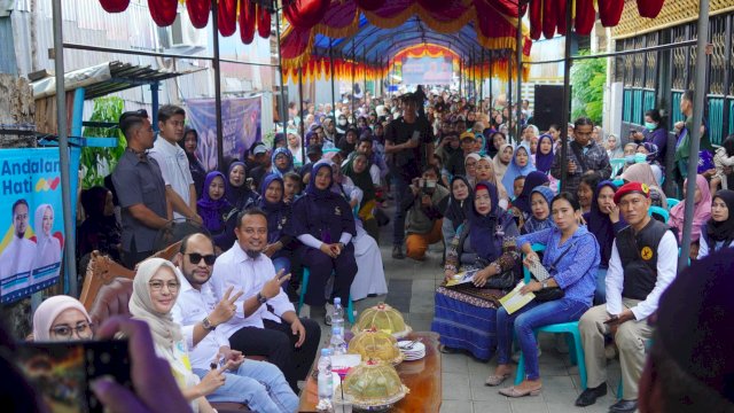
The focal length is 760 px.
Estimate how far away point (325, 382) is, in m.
3.71
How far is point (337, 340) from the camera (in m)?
4.29
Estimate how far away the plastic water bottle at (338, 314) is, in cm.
438.9
